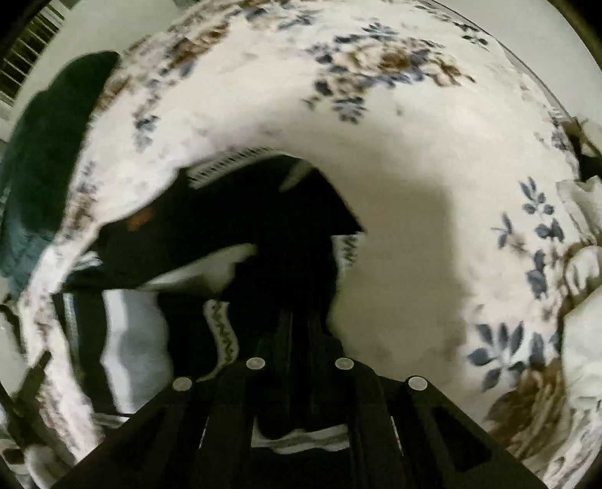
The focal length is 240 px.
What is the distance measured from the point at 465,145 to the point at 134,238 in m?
0.401

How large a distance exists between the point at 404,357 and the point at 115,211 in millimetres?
411

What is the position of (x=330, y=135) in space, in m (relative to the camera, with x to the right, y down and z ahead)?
(0.030, -0.110, 0.220)

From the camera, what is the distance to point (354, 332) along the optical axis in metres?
0.176

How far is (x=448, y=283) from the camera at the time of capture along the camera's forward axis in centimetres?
16.5

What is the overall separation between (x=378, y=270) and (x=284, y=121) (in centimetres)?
18.5

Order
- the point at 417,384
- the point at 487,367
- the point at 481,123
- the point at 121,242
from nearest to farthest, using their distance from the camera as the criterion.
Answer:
1. the point at 417,384
2. the point at 487,367
3. the point at 481,123
4. the point at 121,242

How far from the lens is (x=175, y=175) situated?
25.5cm

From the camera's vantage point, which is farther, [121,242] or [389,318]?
[121,242]

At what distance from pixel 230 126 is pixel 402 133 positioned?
19.7 centimetres

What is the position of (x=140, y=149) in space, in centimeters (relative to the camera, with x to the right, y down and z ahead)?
(-25.8, -15.8, 29.5)

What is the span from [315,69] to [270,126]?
11.0 cm

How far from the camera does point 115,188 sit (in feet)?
0.950

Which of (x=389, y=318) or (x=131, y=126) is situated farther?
(x=131, y=126)

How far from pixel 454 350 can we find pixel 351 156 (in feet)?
0.645

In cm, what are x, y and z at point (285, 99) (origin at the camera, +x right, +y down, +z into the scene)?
(-1.7, -17.4, 24.5)

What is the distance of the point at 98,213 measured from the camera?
28.9cm

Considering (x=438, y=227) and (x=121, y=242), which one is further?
(x=121, y=242)

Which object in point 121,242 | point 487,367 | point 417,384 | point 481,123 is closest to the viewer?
point 417,384

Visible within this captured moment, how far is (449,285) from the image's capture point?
16.5 centimetres

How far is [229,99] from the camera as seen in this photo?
0.880 ft

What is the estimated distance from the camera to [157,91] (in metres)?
0.332

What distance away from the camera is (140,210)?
0.264 meters
